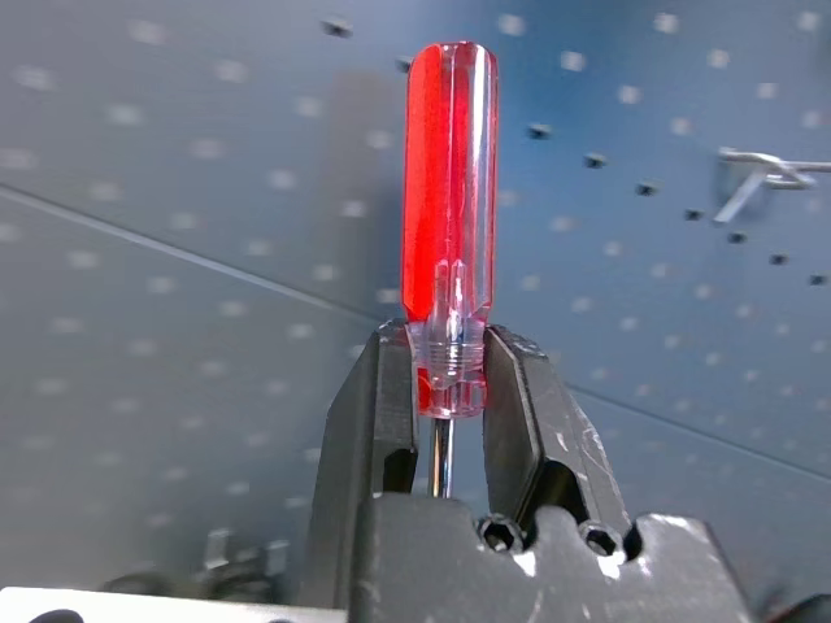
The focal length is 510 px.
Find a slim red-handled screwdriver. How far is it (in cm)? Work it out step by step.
Location: (448, 195)
Endpoints: (403, 267), (493, 270)
Size in pixels = sqrt((493 - 403)^2 + (270 - 267)^2) = 90 px
True size ≈ 2.2 cm
Depth = focal length * true size / size in pixels = 510 * 2.2 / 90 = 12.5 cm
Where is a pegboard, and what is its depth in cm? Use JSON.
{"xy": [195, 195], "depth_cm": 17.3}
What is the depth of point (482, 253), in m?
0.122
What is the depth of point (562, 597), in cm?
5.5
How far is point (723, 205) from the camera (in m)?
0.215
